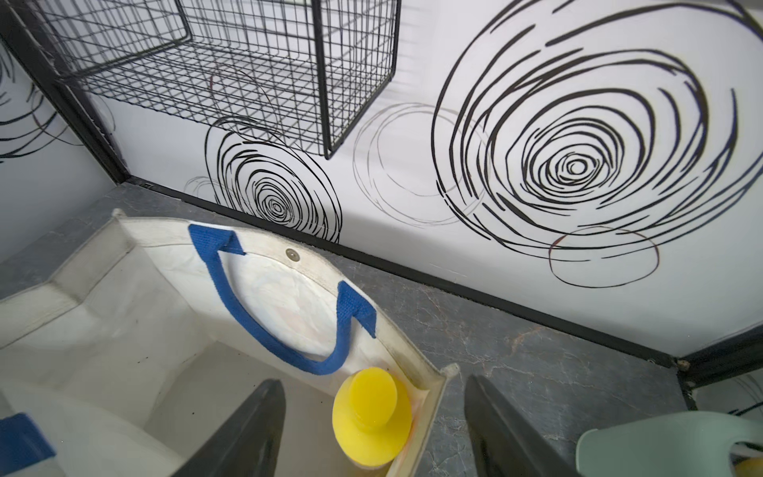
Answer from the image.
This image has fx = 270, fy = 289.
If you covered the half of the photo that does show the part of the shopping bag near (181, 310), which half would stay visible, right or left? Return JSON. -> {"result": "right"}
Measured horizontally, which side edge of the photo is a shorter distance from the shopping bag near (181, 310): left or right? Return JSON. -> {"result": "left"}
